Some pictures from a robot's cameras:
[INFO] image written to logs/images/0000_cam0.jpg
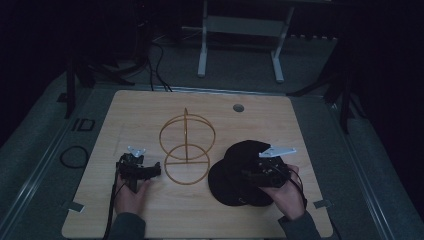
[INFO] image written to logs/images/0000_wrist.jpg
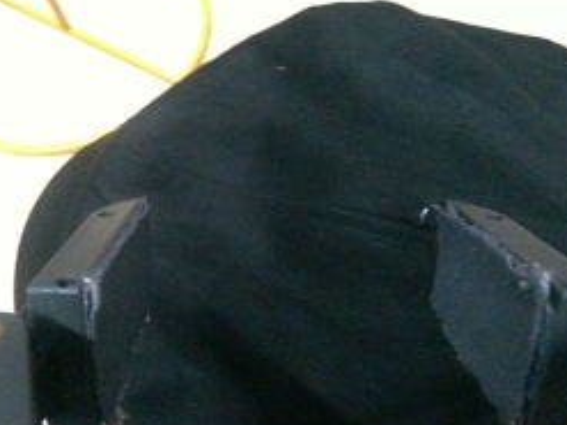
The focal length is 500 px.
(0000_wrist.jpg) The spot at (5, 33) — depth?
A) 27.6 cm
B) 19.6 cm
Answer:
A
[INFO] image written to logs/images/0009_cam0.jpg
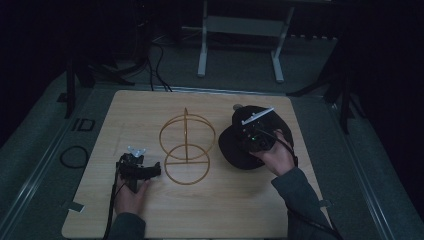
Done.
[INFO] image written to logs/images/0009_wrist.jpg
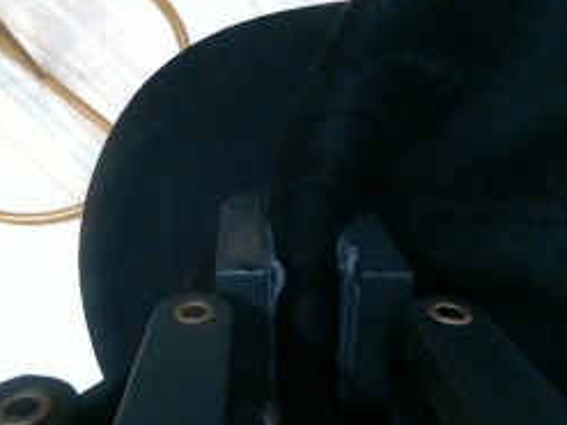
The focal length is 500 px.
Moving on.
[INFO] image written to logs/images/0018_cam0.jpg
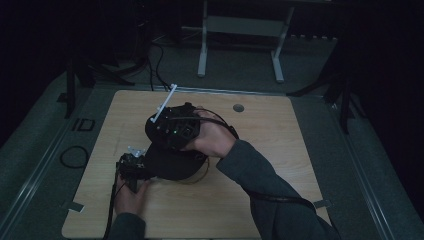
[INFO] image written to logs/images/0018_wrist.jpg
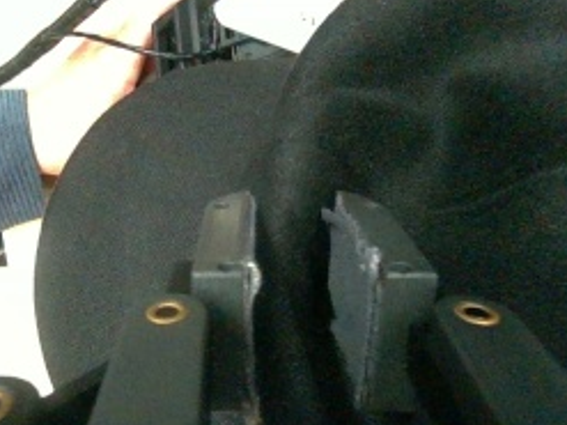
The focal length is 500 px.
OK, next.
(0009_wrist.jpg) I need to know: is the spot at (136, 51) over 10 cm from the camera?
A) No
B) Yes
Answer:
B
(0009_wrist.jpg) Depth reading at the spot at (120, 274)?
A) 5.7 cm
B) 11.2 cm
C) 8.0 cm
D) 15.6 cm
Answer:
D
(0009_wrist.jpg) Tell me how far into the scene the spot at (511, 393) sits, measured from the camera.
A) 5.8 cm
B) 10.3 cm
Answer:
A
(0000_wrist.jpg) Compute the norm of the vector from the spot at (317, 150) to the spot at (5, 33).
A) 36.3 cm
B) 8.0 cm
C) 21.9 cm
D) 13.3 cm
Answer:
C
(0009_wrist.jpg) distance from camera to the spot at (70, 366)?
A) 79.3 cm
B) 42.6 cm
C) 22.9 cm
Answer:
C
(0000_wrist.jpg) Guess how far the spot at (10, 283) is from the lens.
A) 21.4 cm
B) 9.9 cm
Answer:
A
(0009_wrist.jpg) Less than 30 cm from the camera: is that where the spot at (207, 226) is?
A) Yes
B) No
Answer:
A
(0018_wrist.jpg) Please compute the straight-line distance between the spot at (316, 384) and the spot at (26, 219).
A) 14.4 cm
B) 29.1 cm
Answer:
B
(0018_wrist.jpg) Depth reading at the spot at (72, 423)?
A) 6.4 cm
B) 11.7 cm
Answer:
A
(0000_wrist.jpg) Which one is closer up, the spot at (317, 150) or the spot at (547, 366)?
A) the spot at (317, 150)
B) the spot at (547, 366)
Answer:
B
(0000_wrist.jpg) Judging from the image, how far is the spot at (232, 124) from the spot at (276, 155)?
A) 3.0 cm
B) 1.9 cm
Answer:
B
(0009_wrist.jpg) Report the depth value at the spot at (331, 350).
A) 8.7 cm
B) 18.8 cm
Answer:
A
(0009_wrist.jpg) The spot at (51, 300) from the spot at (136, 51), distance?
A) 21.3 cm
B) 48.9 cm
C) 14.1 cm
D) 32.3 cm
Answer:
C
